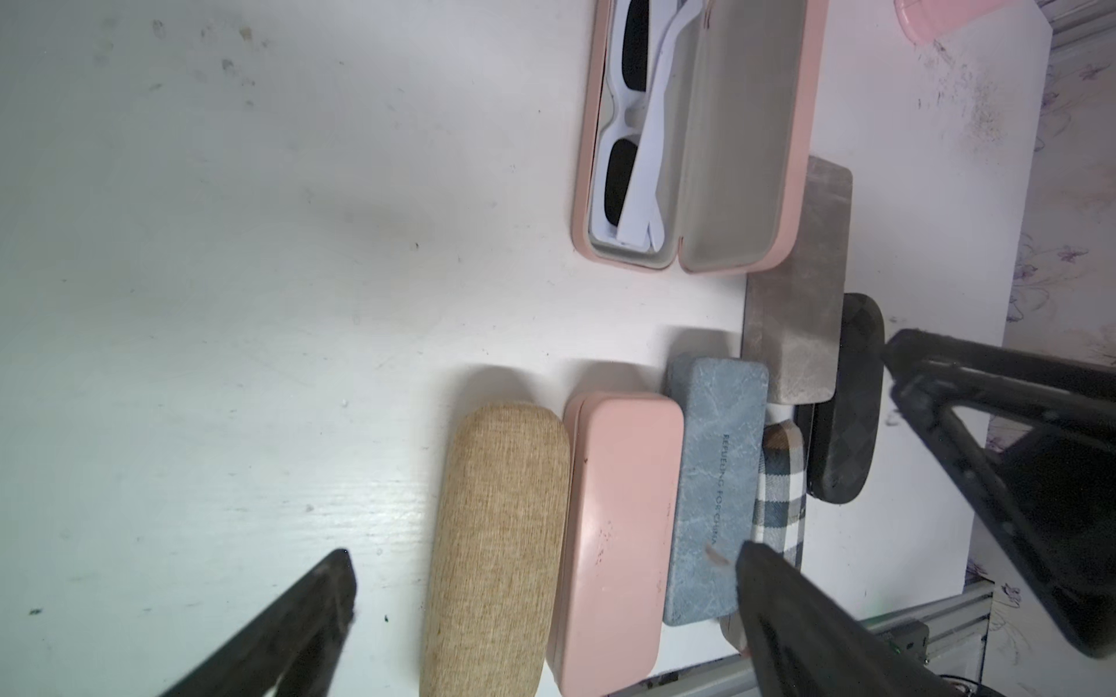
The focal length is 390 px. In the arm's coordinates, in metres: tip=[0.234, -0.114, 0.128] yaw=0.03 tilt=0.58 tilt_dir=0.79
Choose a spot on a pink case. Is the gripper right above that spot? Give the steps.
Pink case: pixel (625, 429)
Going straight down, the gripper lands at: (465, 444)
Error right in the picture ≈ 0.088 m
Error up in the picture ≈ -0.004 m
Picture right, in the arm's axes = (cos(yaw), sin(yaw)) = (cos(0.03), sin(0.03)) = (1.000, 0.030)
Picture up, in the arm's axes = (-sin(yaw), cos(yaw)) = (-0.030, 1.000)
Move = error right × picture right + error up × picture up = 0.088 × (1.000, 0.030) + (-0.004) × (-0.030, 1.000) = (0.088, -0.001) m
Goal = tip + move = (0.234, -0.114) + (0.088, -0.001) = (0.322, -0.115) m
Distance to move = √(0.088² + (-0.001)²) = 0.088 m
Lined up (within 0.02 m)? 0.088 ≥ 0.02, so no
